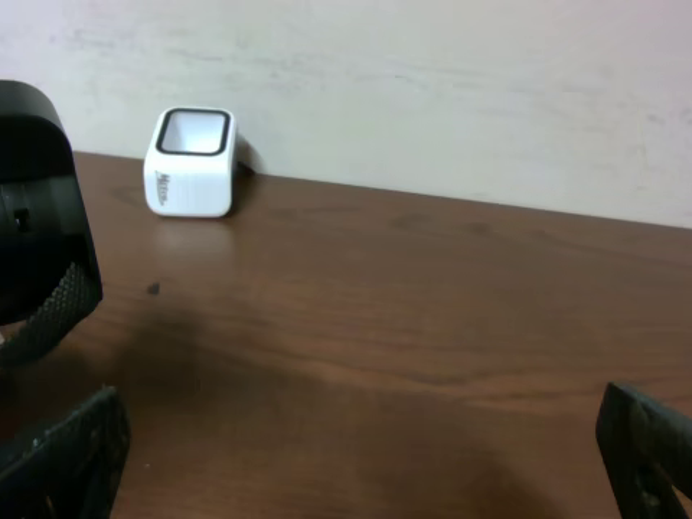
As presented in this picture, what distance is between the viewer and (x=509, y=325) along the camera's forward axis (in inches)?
15.07

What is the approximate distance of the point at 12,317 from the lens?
12.8cm

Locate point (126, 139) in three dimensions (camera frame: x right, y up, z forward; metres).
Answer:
(-0.285, 0.156, 0.610)

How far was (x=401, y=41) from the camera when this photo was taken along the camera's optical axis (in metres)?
0.502

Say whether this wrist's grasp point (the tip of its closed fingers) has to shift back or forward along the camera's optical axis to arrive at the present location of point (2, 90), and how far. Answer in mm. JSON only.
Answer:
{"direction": "forward", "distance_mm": 33}

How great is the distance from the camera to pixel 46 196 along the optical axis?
122mm

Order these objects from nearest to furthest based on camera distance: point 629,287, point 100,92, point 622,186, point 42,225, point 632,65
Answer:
point 42,225, point 629,287, point 632,65, point 622,186, point 100,92

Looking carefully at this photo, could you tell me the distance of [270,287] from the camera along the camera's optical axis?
40.6cm

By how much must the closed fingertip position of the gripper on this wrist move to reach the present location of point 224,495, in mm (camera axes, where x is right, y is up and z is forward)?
(-66, -90, 154)

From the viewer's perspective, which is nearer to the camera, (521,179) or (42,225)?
(42,225)

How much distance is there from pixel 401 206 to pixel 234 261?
0.218 metres

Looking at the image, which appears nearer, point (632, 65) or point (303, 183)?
point (632, 65)

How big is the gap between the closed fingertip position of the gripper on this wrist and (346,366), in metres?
0.241

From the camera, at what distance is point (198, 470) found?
25.9 cm

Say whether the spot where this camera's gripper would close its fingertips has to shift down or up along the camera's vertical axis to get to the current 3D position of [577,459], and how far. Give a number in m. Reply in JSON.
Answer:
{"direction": "down", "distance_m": 0.087}

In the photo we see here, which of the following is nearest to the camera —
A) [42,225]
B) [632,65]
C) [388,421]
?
[42,225]

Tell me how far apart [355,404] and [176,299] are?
0.176 meters

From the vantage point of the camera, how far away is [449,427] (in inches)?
11.57

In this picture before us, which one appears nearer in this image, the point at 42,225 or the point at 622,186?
the point at 42,225

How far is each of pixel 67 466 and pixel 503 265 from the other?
43.5cm

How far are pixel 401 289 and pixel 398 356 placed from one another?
8.6 cm

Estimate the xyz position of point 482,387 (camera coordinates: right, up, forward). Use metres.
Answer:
(0.095, -0.089, 0.324)

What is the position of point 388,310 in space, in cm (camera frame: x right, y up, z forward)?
(3.5, -4.2, 38.9)

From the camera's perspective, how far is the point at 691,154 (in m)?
0.514

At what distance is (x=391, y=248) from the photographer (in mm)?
473

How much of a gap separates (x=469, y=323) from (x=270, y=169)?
340 mm

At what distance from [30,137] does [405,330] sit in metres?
0.294
